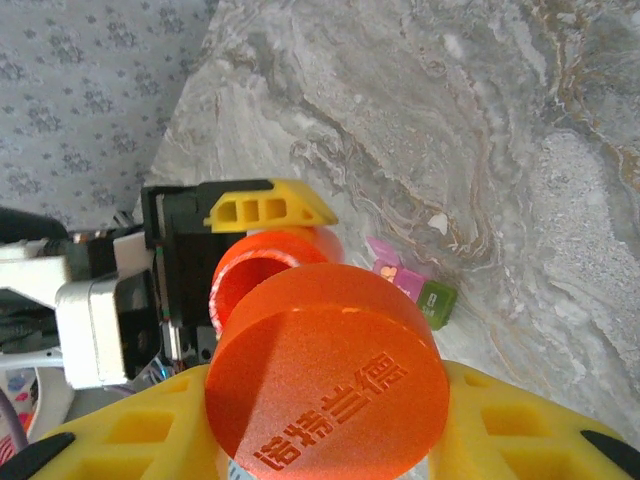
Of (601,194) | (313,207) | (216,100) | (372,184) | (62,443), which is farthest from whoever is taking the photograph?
(216,100)

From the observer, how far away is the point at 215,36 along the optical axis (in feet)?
2.088

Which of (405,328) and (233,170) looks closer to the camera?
(405,328)

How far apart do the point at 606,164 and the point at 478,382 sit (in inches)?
12.19

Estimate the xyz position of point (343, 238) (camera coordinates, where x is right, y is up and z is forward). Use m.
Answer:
(0.025, 0.002, 0.448)

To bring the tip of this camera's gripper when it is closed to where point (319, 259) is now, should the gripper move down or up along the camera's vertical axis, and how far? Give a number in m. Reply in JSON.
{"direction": "up", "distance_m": 0.028}

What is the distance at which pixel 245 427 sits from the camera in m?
0.080

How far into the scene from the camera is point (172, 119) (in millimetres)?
690

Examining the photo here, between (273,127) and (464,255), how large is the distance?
1.021ft

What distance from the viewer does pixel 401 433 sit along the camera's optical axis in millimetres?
80

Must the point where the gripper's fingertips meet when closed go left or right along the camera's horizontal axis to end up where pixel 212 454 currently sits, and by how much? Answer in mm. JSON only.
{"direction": "left", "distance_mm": 21}

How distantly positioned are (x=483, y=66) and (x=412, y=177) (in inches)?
4.83

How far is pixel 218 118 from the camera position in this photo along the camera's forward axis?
2.002ft

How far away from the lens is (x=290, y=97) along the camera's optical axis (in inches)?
20.46

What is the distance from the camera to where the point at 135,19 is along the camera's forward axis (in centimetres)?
63.2

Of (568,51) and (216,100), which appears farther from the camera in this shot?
(216,100)

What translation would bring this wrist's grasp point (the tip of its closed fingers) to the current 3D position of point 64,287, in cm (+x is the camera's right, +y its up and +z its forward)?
(-9.9, 1.7, 5.5)

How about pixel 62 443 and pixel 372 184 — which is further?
pixel 372 184

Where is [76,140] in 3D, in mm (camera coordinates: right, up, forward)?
(-422, 172, 666)

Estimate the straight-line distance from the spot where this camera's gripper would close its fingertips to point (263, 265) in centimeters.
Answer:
7.7

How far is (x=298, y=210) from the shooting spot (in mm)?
194

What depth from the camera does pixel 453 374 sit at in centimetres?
8.4

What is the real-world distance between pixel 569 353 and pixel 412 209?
18.5 centimetres

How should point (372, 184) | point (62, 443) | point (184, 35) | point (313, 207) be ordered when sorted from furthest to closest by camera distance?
point (184, 35)
point (372, 184)
point (313, 207)
point (62, 443)

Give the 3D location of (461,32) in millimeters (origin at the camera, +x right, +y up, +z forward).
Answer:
(140, 208, 386)

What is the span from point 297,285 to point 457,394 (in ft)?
0.123

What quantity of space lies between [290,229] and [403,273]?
0.216 metres
